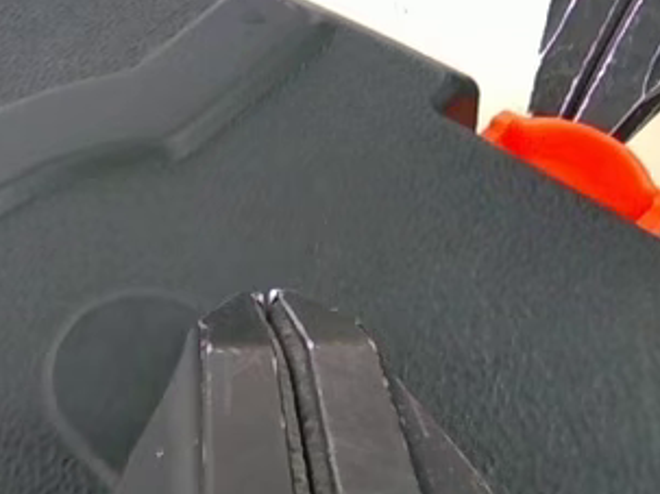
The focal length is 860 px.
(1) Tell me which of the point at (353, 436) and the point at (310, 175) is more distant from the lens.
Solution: The point at (310, 175), it's more distant.
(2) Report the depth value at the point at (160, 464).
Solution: 6.6 cm, roughly.
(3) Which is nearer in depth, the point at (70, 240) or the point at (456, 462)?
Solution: The point at (456, 462), it seems.
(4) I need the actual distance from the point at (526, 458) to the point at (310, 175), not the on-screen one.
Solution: Roughly 5.0 cm.
